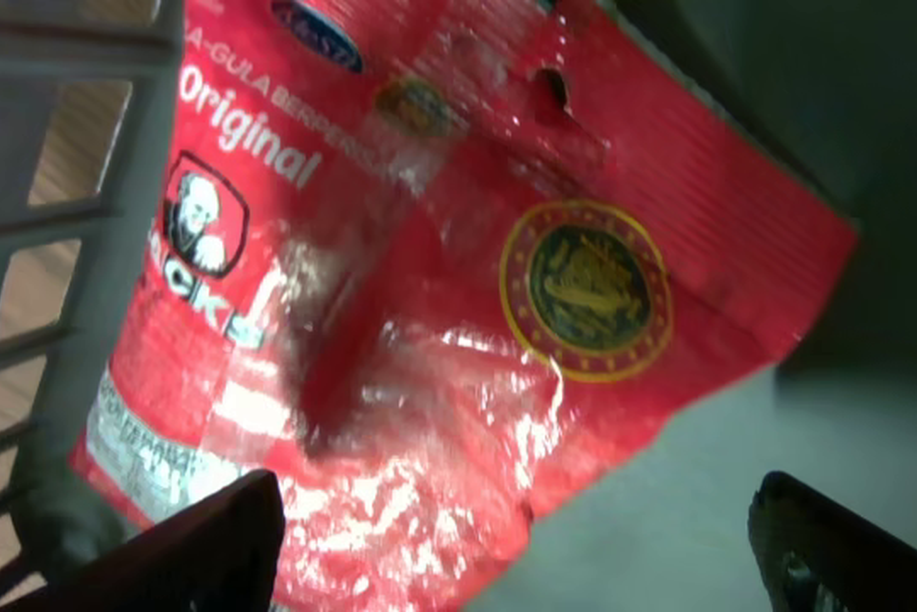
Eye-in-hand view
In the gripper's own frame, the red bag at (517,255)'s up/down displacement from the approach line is 4.1 cm up.
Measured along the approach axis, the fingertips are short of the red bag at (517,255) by 1.2 cm.
